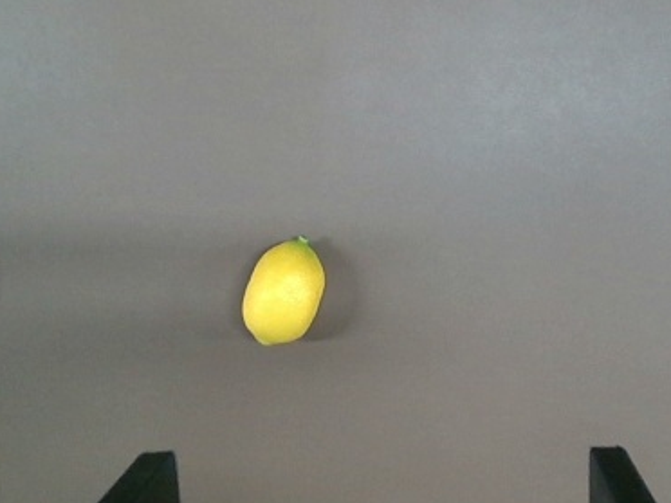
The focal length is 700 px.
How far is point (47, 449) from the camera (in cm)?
62.1
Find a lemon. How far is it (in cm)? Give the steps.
Position in the image: (285, 287)
Edge pixels: (266, 345), (302, 237)
Span in the image = sqrt((302 - 266)**2 + (345 - 237)**2) = 114 px
Actual span ~ 9.2 cm
Depth = focal length * actual span / span in the image = 700 * 9.2 / 114 = 56.5 cm
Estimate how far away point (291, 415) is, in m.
0.622
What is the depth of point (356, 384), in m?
0.621
